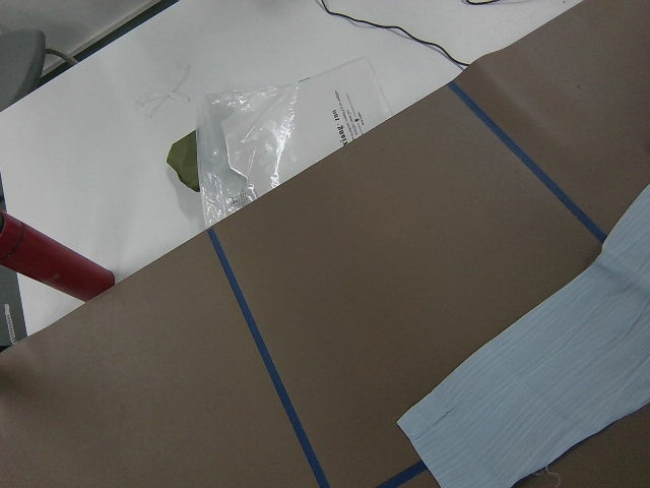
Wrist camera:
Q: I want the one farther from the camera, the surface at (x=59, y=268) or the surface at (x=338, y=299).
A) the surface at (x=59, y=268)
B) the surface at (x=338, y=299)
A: A
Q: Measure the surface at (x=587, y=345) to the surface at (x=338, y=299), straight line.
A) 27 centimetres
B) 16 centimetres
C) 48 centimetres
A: A
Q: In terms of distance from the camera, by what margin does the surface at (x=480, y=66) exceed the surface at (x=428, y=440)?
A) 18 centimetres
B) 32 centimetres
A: A
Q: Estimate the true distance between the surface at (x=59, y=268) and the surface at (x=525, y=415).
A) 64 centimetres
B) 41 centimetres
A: A
